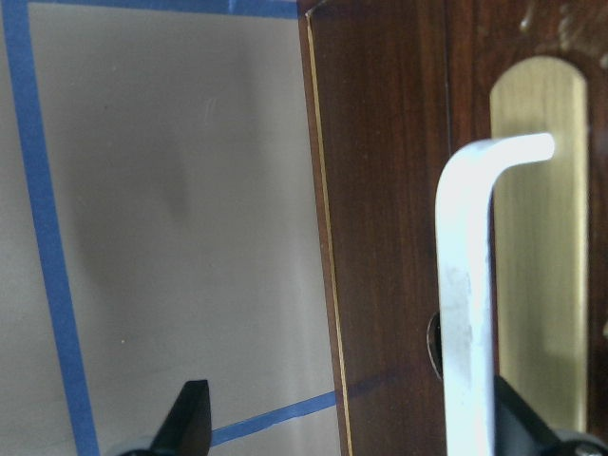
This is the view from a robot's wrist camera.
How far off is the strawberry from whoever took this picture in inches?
I can't answer that: there isn't a strawberry in the photo.

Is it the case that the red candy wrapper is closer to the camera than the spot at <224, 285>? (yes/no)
The camera can't see the red candy wrapper from here.

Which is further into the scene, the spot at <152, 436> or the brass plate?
The spot at <152, 436>

